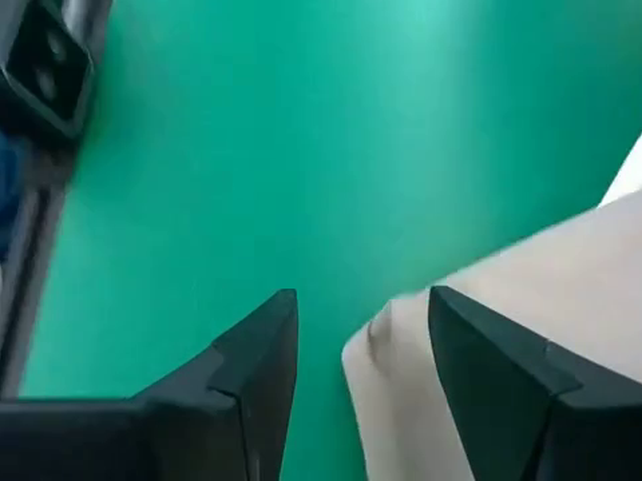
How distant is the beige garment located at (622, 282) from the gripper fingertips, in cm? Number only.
10.7

